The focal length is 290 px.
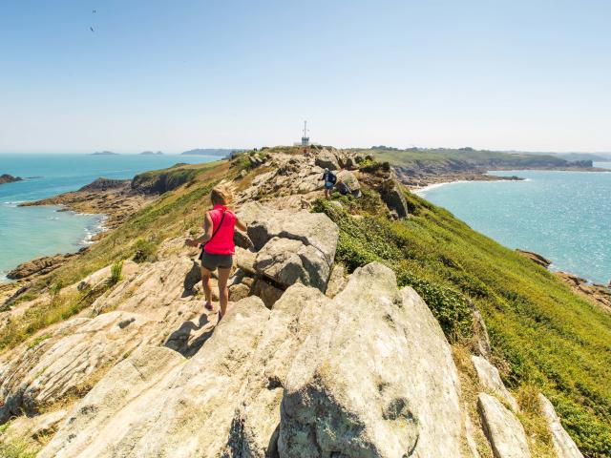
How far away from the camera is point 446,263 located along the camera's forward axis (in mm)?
20844

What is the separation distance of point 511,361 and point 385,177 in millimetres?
24591

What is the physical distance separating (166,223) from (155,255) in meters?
27.9

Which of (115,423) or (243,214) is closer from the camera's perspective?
(115,423)

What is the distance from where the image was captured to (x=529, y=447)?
21.8ft

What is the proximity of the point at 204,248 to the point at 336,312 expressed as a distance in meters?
4.92

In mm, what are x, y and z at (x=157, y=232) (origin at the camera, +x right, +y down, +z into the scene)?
(-19722, 444, 38875)

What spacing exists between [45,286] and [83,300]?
60.8 feet

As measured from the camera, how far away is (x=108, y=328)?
1070 cm

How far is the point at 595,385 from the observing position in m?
13.3

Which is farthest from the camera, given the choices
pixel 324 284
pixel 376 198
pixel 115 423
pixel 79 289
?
pixel 376 198

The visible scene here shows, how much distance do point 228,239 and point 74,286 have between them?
1685 cm

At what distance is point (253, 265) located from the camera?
1138 centimetres

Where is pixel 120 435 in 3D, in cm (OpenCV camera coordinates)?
(-363, 406, 575)

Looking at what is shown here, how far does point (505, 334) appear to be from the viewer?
46.9ft

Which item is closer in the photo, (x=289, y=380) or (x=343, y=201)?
(x=289, y=380)

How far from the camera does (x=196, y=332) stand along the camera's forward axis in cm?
960

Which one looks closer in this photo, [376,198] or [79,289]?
[79,289]

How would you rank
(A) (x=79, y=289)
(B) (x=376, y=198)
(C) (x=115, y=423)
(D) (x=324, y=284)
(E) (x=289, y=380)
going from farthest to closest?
(B) (x=376, y=198), (A) (x=79, y=289), (D) (x=324, y=284), (C) (x=115, y=423), (E) (x=289, y=380)

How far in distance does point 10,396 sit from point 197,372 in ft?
25.5

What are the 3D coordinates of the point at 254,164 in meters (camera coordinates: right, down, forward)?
(-10.89, -13.74, 62.38)

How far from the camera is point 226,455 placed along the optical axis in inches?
194

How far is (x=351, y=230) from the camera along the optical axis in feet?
60.3
